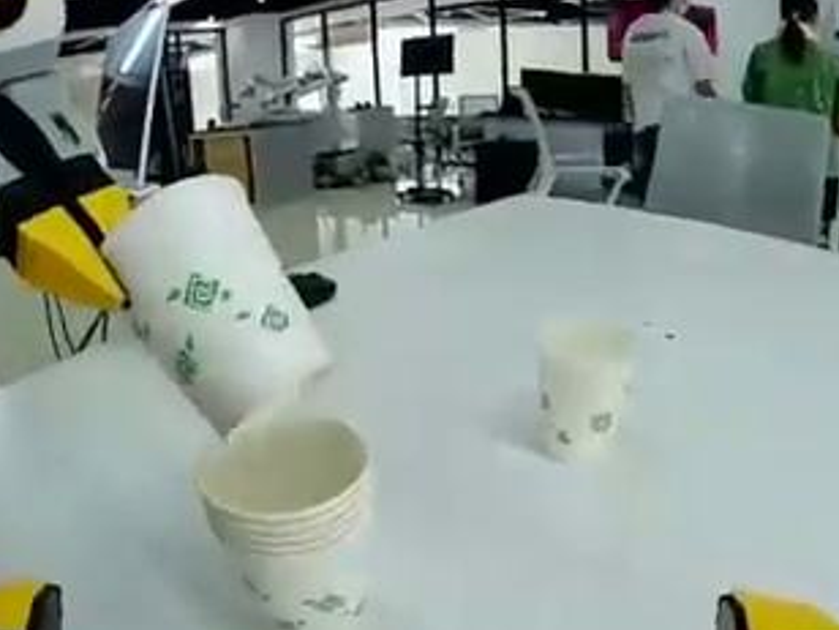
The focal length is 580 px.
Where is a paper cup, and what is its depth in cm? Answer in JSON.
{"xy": [222, 317], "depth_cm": 19.3}
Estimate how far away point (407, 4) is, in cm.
539.5
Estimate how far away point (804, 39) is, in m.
1.595
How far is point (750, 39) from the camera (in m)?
3.771
